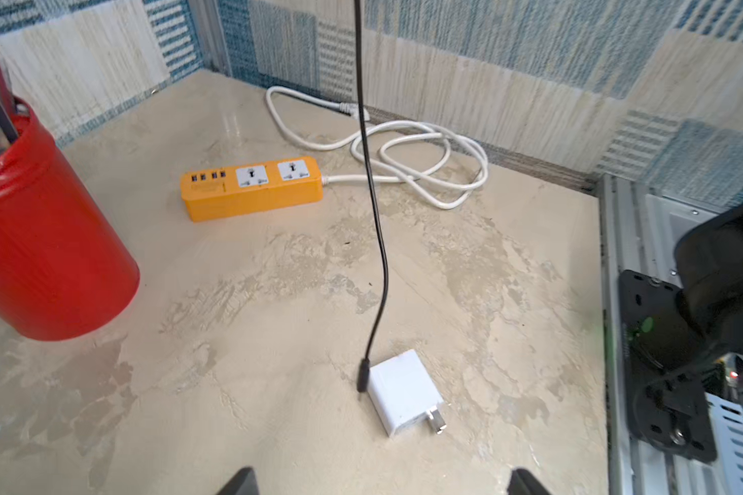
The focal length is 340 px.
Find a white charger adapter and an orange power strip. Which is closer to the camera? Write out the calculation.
White charger adapter: pixel (404, 392), depth ≈ 28.0 cm
Orange power strip: pixel (255, 187), depth ≈ 40.3 cm
Depths: 28.0 < 40.3
Closer: white charger adapter
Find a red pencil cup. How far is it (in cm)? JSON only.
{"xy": [12, 235], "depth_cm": 22.9}
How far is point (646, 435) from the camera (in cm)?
29.8
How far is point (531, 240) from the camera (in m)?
0.445
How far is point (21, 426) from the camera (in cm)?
26.1
